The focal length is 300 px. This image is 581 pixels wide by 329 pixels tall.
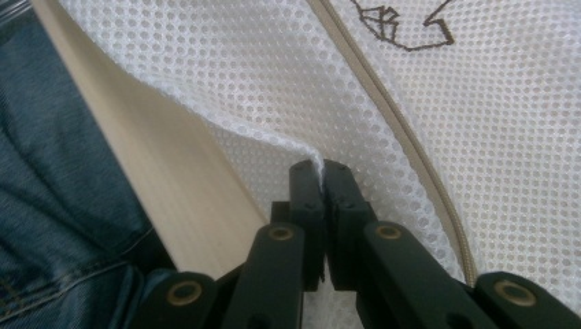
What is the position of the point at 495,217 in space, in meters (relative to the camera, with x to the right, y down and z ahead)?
(0.084, 0.022, 0.120)

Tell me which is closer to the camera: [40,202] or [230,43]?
[230,43]

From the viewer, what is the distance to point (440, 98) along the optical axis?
0.139 m

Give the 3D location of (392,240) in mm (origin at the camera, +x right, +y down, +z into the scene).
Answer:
(23, 17, 66)

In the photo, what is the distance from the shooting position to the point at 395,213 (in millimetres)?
96

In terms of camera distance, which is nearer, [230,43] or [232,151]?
[230,43]

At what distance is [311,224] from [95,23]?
105 millimetres

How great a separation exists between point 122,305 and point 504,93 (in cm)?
24.9

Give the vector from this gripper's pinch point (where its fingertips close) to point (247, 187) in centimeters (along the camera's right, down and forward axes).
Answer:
(-2.7, 0.3, 1.5)

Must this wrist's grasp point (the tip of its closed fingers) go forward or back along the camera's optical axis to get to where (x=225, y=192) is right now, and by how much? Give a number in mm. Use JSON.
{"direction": "forward", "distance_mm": 26}

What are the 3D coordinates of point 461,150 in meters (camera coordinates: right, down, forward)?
(0.075, -0.006, 0.129)

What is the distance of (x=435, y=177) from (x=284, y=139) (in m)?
0.058

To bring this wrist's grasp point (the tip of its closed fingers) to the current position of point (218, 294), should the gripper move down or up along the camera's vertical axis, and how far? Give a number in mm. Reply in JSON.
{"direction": "down", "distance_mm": 18}

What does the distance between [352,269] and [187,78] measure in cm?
8.4

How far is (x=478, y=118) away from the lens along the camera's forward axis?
0.134 meters

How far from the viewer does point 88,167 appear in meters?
0.208

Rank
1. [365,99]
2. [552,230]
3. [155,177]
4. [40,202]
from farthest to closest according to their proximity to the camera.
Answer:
[40,202]
[155,177]
[552,230]
[365,99]

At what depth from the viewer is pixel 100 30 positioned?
0.106 meters

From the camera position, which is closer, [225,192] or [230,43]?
[230,43]

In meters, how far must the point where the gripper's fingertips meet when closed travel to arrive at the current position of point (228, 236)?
0.051

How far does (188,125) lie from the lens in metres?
0.145

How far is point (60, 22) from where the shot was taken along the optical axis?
167 mm

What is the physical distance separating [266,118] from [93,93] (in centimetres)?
10.8

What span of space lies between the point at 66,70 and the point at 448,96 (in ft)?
0.787

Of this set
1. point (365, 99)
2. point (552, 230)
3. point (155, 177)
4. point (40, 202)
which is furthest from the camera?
point (40, 202)

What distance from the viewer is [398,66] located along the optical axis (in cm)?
14.5

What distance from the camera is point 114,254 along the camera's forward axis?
21.5 cm
